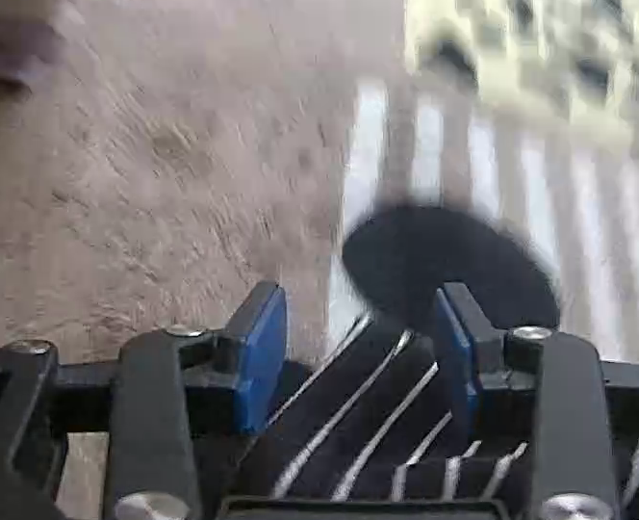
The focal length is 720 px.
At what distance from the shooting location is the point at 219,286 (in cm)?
20.5

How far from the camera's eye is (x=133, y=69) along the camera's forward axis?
0.806ft

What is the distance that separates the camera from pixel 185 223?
21.5 centimetres

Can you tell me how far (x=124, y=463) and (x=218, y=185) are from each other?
161mm

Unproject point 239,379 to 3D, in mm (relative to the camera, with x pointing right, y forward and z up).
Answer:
(-12, 105, -18)

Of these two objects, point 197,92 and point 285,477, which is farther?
point 197,92

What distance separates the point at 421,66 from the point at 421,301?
0.121 metres

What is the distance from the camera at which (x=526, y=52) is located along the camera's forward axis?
1.079 ft

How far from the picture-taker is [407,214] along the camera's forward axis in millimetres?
243

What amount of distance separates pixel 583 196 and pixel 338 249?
0.114 metres

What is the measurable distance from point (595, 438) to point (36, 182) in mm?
179

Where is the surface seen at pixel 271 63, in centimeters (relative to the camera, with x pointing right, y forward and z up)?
(-1.9, 27.0, 7.6)

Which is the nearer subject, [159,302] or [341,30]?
[159,302]

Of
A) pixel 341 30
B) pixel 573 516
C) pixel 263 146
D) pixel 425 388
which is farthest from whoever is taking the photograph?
pixel 341 30

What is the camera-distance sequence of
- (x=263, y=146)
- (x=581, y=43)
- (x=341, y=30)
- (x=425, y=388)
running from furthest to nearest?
(x=581, y=43) > (x=341, y=30) > (x=263, y=146) > (x=425, y=388)

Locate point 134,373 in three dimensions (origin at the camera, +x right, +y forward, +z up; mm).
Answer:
(-25, 93, -16)

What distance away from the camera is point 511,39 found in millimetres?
332

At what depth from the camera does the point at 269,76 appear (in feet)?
0.870

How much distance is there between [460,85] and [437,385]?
0.484 feet

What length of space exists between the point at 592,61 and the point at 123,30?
23.5 centimetres

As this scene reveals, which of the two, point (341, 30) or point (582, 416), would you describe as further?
point (341, 30)

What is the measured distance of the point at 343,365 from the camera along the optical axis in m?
0.201

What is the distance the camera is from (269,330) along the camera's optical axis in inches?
4.98
